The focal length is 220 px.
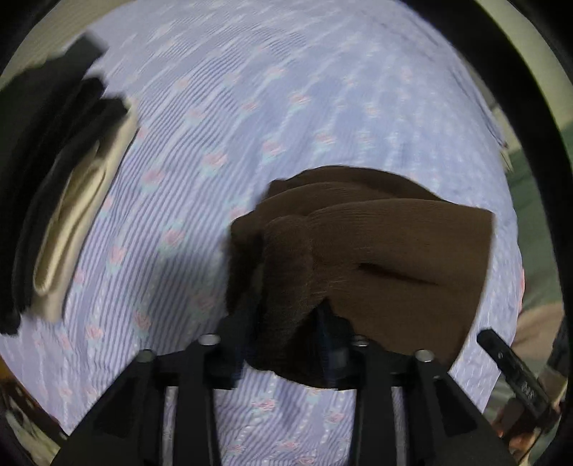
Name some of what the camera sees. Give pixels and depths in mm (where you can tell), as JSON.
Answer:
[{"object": "folded brown pants", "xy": [387, 251]}, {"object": "lilac flowered bedspread", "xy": [250, 118], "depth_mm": 235}]

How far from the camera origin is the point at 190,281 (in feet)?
0.647

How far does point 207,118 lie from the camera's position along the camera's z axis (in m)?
0.221

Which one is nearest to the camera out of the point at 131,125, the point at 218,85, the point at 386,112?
the point at 131,125

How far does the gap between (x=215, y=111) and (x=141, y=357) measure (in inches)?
10.30

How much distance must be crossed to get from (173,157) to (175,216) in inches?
2.61

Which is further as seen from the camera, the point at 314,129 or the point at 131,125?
the point at 314,129

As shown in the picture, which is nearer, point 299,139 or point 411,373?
point 411,373

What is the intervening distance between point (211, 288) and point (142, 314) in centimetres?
8.0

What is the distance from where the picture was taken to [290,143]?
24.2 cm

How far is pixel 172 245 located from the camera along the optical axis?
0.654 ft

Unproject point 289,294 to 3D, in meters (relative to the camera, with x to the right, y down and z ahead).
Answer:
(0.002, 0.021, 0.094)

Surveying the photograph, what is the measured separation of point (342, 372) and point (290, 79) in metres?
0.349

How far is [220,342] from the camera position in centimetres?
7.3

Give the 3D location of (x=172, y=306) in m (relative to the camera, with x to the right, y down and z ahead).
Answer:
(-0.107, 0.059, 0.189)

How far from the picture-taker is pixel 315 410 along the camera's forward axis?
0.703ft

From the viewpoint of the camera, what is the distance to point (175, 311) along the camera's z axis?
7.40 inches

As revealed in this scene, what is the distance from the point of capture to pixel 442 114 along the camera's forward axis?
1.310 feet
